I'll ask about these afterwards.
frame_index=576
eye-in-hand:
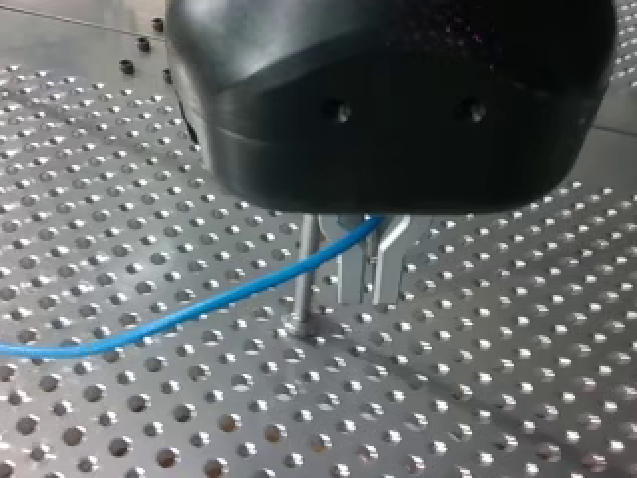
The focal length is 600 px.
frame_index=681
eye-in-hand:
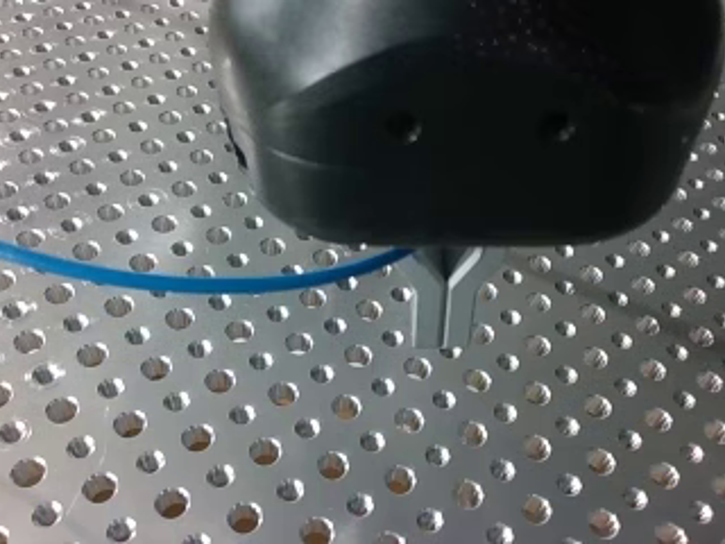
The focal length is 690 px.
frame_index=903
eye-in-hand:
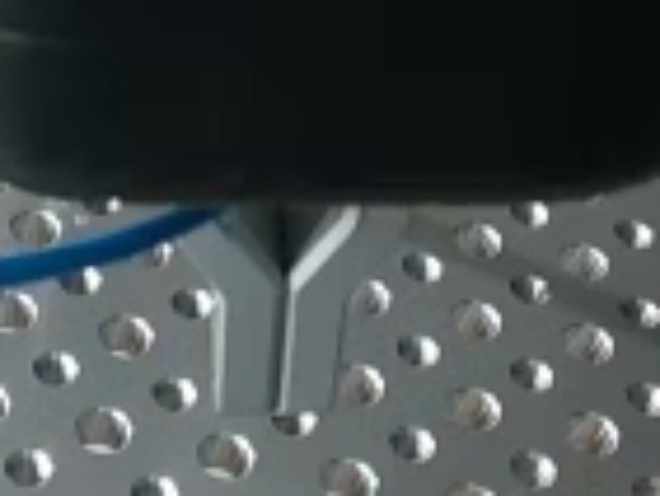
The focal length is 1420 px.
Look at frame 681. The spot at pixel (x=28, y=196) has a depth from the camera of 10 in.
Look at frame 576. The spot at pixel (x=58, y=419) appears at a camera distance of 10 in.
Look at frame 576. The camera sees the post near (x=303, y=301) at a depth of 11 in.
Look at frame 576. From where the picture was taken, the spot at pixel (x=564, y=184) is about 15 in away.
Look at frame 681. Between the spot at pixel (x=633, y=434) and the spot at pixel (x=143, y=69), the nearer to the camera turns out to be the spot at pixel (x=633, y=434).
